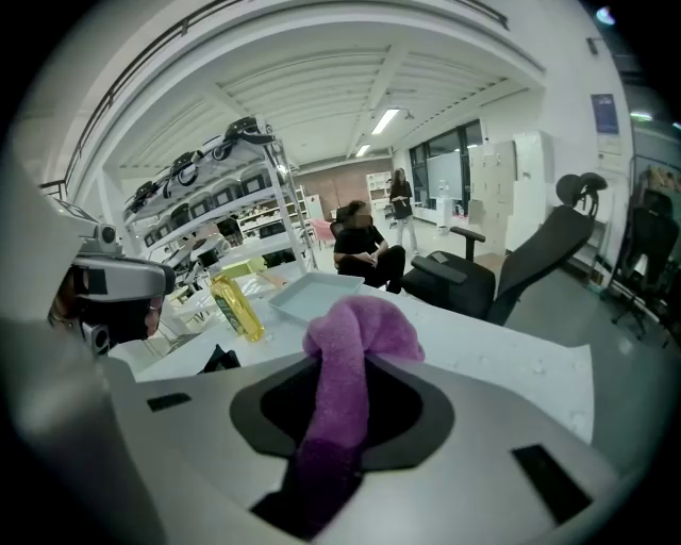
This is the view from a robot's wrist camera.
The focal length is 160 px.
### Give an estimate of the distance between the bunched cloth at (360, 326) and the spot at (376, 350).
Best guess: 0.8 in.

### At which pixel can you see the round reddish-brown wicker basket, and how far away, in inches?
This photo doesn't show any round reddish-brown wicker basket.

